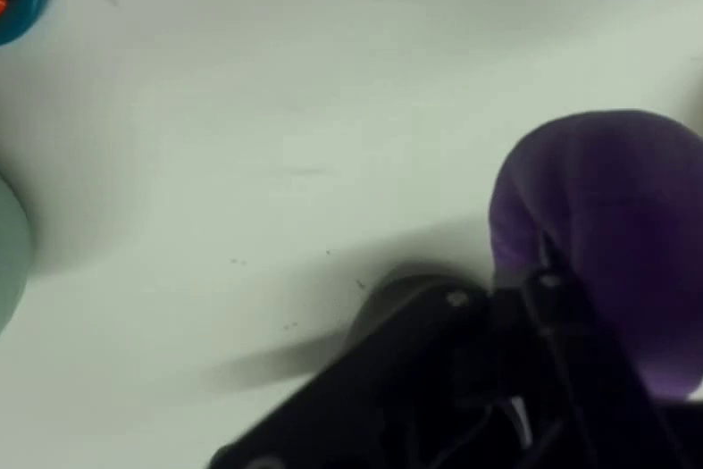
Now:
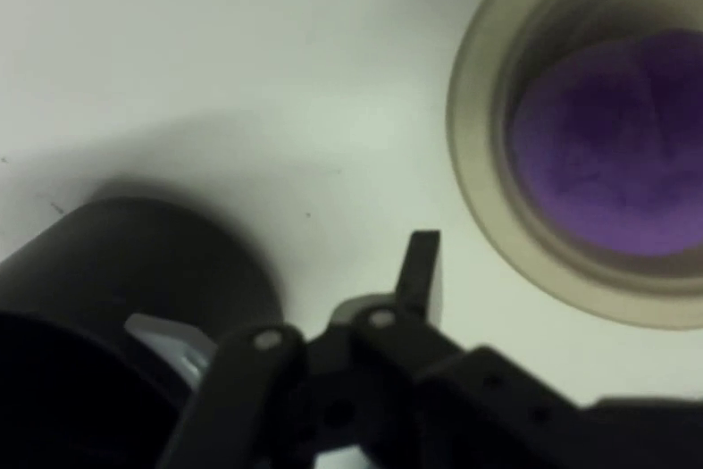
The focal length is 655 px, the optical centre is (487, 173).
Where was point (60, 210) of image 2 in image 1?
[362, 286]
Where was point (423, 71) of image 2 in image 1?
hidden
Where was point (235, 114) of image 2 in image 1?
hidden
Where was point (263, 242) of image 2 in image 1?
hidden
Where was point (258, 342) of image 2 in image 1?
on the gripper
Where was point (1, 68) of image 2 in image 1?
[337, 188]
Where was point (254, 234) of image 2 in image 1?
hidden
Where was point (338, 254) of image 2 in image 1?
hidden
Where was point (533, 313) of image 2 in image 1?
out of view
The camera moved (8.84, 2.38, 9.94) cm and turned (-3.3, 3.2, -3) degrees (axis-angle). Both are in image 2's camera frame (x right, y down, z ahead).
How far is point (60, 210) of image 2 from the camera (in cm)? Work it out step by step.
Match in image 1: (362, 286)
Lens distortion: small
With the camera's turn undone = (362, 286) rotated by (3.3, -3.2, 3) degrees = (320, 241)
Disparity in x = 320 - 60 = 260 px
Pixels from centre = 320 - 487 = -167 px
Depth = (focal length * move right - pixels from centre * move ahead) / disparity = (655 * 8.84 - (-167) * 9.94) / 260 = (5790.2 - (-1659.98)) / 260 = 7450.18 / 260 = 28.7 cm
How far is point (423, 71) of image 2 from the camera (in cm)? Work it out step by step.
Match in image 1: hidden, so can't triangulate
Depth by eye ~ 24.8 cm
